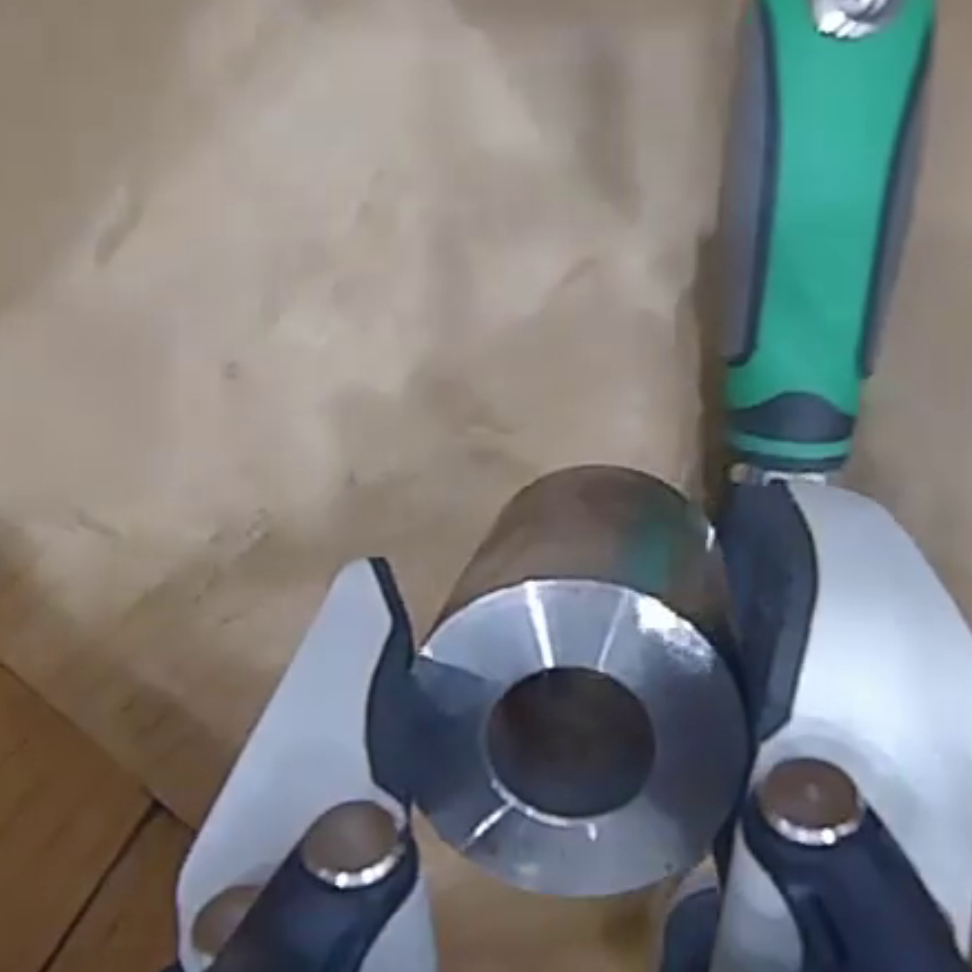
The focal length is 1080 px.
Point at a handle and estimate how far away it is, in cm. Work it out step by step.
Location: (837, 36)
Endpoints: (729, 168), (912, 190)
Apparent span = sqrt((912 - 729)**2 + (190 - 168)**2) = 184 px
Physical span ~ 2.8 cm
Depth = focal length * physical span / apparent span = 1080 * 2.8 / 184 = 16.4 cm
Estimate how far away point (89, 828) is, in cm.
21.1
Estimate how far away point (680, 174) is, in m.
0.19
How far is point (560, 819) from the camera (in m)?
0.11
